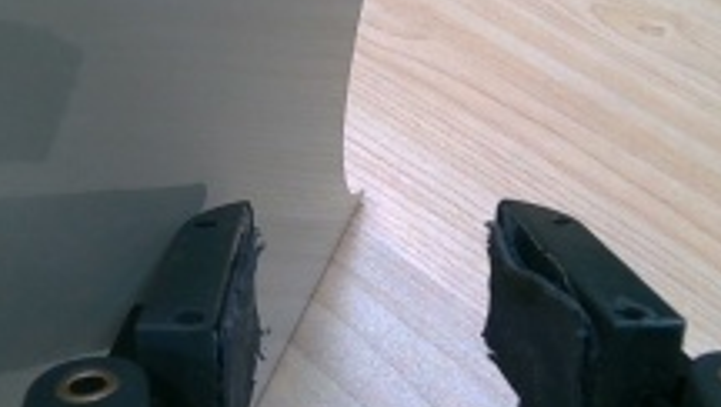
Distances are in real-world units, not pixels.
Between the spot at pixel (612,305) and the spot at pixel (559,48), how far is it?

Looks like 20.3 cm.

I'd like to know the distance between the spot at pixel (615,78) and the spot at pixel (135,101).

About 19.8 cm.

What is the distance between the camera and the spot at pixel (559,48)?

It's roughly 26.4 cm from the lens.

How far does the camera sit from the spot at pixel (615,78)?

Estimated at 25.5 cm.

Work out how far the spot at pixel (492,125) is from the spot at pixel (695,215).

My estimate is 6.6 cm.

